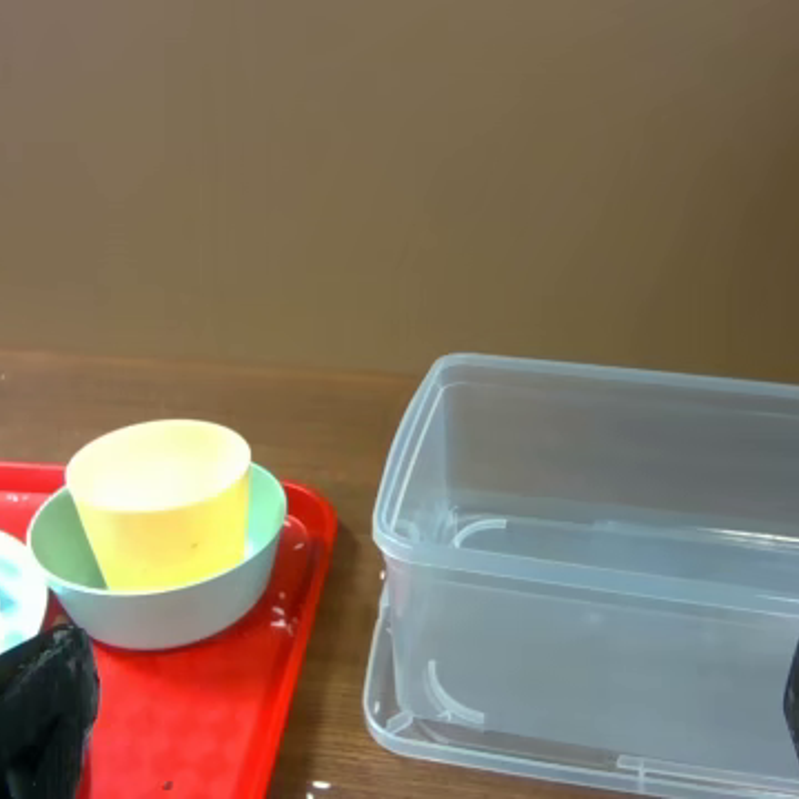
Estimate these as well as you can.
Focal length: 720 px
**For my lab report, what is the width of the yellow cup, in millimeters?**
about 67 millimeters

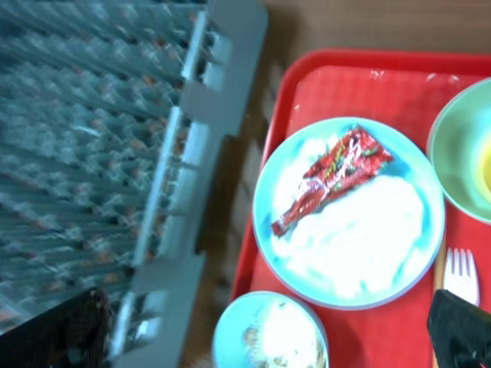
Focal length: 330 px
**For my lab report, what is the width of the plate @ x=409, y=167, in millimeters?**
about 184 millimeters

